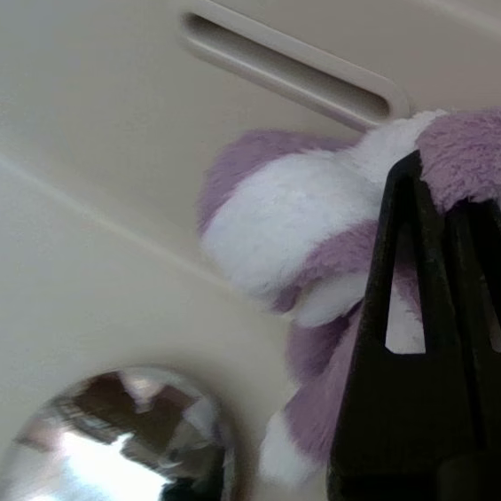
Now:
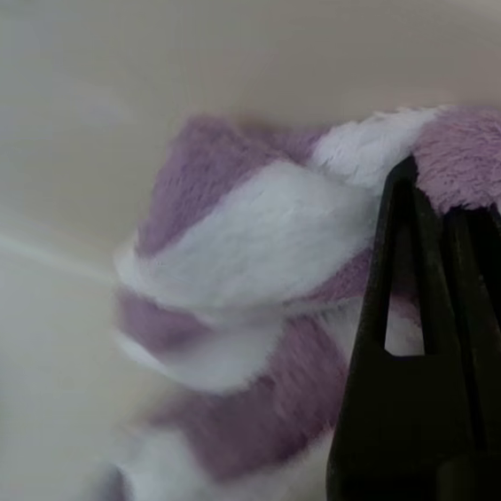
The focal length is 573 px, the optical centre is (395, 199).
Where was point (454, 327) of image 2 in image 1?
on the gripper
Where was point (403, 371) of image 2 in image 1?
on the gripper
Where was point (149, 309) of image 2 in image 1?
out of view
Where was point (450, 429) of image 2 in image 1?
on the gripper
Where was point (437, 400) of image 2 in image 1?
on the gripper
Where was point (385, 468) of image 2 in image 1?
on the gripper
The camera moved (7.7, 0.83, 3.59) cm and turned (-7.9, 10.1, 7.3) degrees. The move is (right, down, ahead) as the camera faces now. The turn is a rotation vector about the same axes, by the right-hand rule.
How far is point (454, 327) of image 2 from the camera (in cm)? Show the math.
Match in image 1: it moves with the camera, so can't triangulate
Estimated depth ~ 8.5 cm
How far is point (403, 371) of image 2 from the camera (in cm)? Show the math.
Match in image 1: it moves with the camera, so can't triangulate
Estimated depth ~ 7.6 cm
